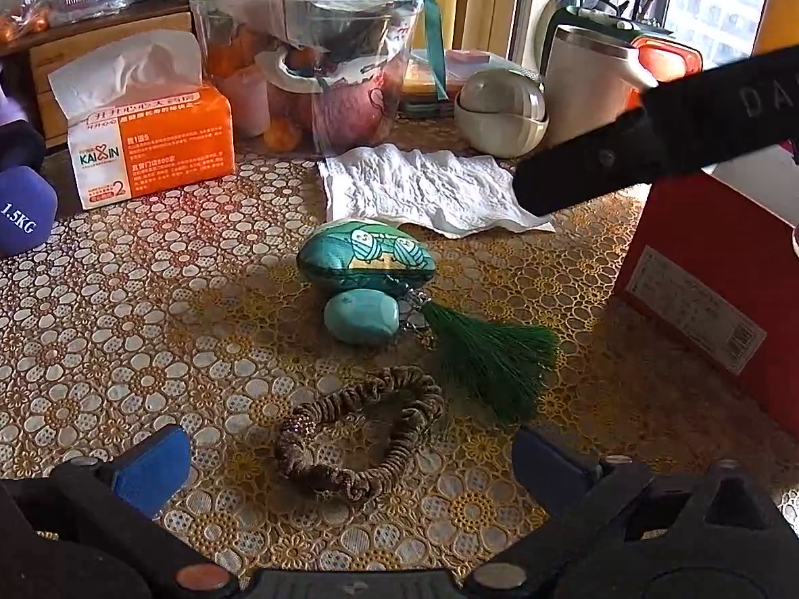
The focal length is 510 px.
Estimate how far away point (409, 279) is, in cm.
27.6
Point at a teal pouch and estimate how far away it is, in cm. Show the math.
Location: (364, 256)
Edges: (365, 289), (368, 220)
Size in the image = √((368 - 365)² + (289 - 220)²) = 69 px
True size ≈ 3.8 cm
Distance from the camera = focal length × true size / size in the image = 510 × 3.8 / 69 = 28.1 cm
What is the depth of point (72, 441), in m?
0.206
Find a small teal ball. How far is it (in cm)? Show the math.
Location: (361, 317)
Edges: (323, 317), (400, 317)
Size in the image = 400 - 323 = 77 px
True size ≈ 3.9 cm
Distance from the camera = focal length × true size / size in the image = 510 × 3.9 / 77 = 25.8 cm
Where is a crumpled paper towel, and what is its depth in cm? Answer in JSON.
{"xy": [425, 189], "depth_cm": 39.2}
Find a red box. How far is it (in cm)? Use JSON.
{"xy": [764, 302], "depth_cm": 21.7}
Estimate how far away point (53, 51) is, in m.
1.088
